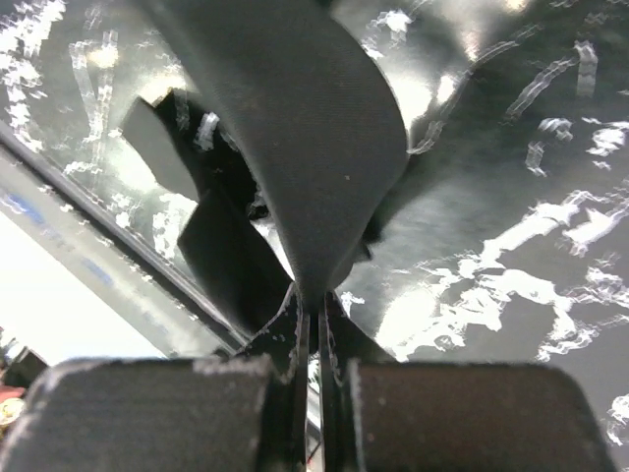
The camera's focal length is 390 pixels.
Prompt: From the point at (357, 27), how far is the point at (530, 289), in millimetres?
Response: roughly 143 mm

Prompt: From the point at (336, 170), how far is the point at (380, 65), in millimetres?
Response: roughly 57 mm

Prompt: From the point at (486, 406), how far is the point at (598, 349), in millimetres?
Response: roughly 199 mm

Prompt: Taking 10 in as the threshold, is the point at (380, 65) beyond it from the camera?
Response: No

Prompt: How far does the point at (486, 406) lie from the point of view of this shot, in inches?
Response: That's 1.3 in.

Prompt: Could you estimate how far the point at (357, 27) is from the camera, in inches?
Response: Roughly 6.1 in.

